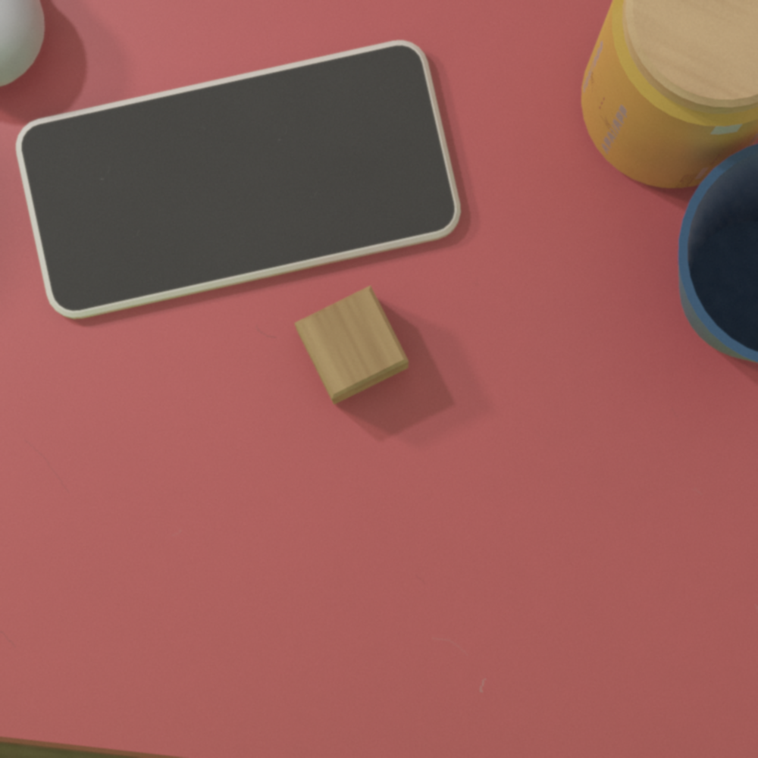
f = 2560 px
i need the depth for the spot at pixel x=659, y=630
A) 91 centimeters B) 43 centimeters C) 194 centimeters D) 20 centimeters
A

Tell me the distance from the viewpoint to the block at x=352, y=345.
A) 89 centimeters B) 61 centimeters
A

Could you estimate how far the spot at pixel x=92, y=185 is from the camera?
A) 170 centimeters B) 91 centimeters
B

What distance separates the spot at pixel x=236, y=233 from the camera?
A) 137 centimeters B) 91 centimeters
B

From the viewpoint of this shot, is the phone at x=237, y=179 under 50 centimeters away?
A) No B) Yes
A

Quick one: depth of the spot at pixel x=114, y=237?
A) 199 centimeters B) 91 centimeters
B

